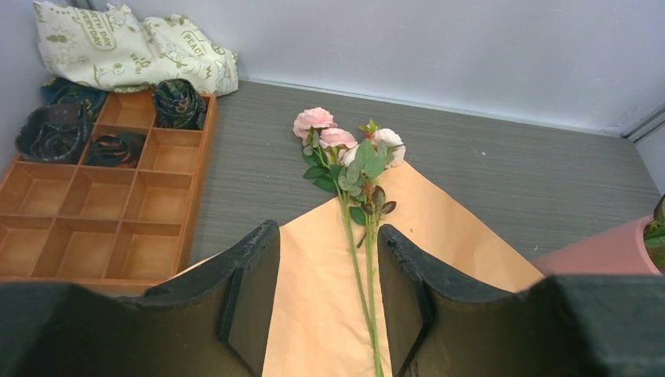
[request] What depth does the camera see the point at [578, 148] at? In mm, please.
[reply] The point at [578, 148] sits about 748 mm away.
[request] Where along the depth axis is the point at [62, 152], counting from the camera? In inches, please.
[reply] Around 19.3 in.
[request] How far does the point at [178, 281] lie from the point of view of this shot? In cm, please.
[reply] About 8.5 cm from the camera.
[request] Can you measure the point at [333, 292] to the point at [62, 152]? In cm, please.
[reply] Roughly 44.7 cm.
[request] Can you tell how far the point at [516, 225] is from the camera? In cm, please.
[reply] It's about 61.6 cm away.
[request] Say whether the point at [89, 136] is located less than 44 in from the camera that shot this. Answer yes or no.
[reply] yes
